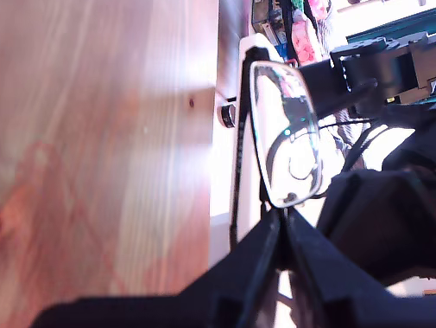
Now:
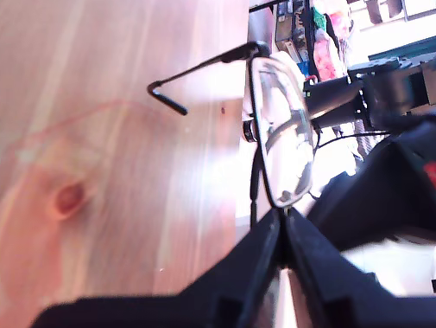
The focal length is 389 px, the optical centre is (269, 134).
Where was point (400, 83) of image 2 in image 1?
[387, 66]
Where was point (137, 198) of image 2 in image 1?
[81, 220]
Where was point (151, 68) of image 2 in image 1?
[96, 58]
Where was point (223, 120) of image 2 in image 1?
[191, 115]
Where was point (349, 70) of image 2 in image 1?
[332, 52]
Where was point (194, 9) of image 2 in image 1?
out of view
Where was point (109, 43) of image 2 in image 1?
[36, 27]
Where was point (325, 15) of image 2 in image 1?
out of view
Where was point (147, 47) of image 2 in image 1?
[90, 31]
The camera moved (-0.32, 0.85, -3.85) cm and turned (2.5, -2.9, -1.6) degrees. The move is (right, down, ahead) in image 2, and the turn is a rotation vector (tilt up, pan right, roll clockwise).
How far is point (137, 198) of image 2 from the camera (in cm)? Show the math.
Same point in image 1: (81, 220)
Lens distortion: small
With the camera's turn undone = (81, 220) rotated by (-2.5, 2.9, 1.6) degrees = (100, 231)
Shift in x = 100 - 137 = -37 px
Pixels from centre = 100 - 269 = -169 px
Depth = (focal length * move right - pixels from centre * move ahead) / shift = (389 * (-0.32) - (-169) * (-3.85)) / (-37) = (-124.48 - 650.65) / (-37) = -775.13 / (-37) = 20.9 cm
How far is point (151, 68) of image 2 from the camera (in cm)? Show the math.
Same point in image 1: (96, 58)
Lens distortion: small
With the camera's turn undone = (96, 58) rotated by (-2.5, 2.9, 1.6) degrees = (122, 72)
Shift in x = 122 - 151 = -29 px
Pixels from centre = 122 - 269 = -147 px
Depth = (focal length * move right - pixels from centre * move ahead) / shift = (389 * (-0.32) - (-147) * (-3.85)) / (-29) = (-124.48 - 565.95) / (-29) = -690.43 / (-29) = 23.8 cm
